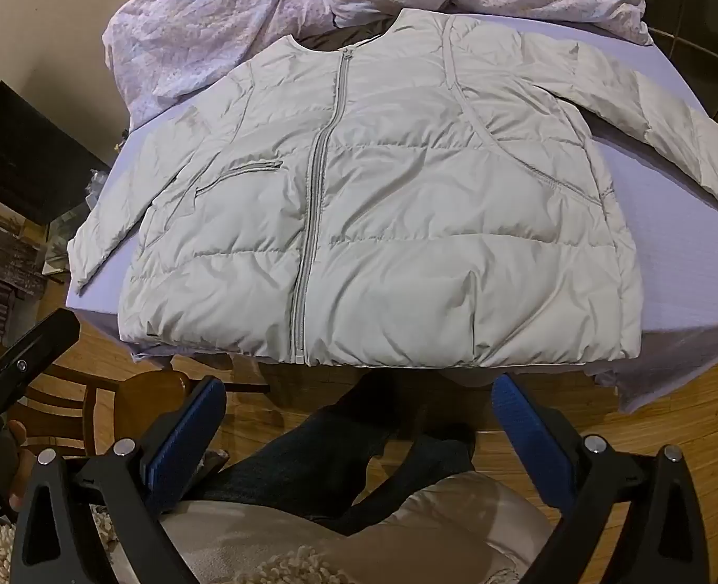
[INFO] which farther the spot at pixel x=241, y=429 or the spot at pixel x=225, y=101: the spot at pixel x=241, y=429
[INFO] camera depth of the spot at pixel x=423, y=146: 10.0in
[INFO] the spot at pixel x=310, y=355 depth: 9.0in
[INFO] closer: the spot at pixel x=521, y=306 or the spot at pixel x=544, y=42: the spot at pixel x=521, y=306
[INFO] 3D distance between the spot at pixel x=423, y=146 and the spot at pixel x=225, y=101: 17.1in
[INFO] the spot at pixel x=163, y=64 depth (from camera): 20.4in
